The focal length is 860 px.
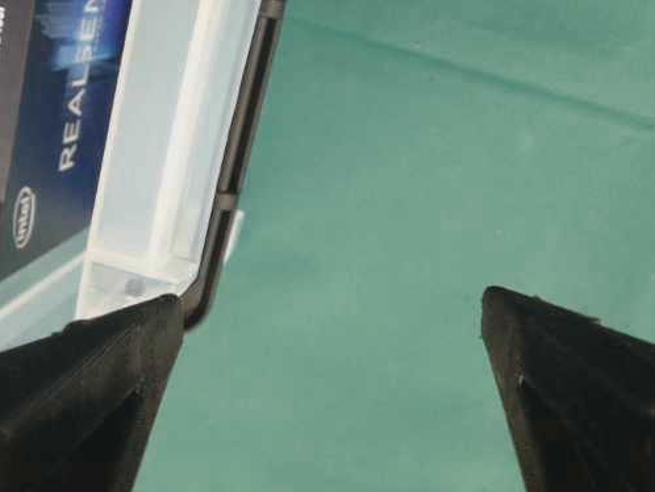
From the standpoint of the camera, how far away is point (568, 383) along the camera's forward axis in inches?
4.55

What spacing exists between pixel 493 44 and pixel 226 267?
146mm

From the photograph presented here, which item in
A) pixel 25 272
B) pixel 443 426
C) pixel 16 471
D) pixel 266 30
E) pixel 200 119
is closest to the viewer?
pixel 16 471

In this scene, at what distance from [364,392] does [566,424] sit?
26.6cm

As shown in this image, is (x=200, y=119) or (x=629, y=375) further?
(x=200, y=119)

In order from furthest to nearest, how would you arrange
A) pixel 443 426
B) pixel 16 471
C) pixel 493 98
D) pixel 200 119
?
1. pixel 443 426
2. pixel 493 98
3. pixel 200 119
4. pixel 16 471

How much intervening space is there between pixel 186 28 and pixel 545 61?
187mm

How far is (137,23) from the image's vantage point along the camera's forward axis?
19.1 centimetres

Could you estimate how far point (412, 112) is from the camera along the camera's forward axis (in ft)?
1.139

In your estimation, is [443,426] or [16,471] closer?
[16,471]

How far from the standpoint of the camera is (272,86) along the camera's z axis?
0.352 metres

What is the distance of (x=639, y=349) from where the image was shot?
112mm

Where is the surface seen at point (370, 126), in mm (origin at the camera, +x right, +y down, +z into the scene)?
(17, -48, 351)

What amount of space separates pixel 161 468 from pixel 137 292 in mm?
221

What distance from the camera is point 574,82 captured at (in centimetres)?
33.6

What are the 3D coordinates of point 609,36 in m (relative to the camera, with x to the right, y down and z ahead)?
(0.108, -0.080, 0.329)

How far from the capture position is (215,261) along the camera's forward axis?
0.277 meters

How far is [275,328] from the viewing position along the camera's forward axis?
38.0 cm

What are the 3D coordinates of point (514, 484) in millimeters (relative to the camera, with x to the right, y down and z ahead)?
(86, 109, 385)

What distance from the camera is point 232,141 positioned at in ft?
0.854

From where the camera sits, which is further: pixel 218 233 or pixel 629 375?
pixel 218 233

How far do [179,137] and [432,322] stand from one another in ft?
0.649
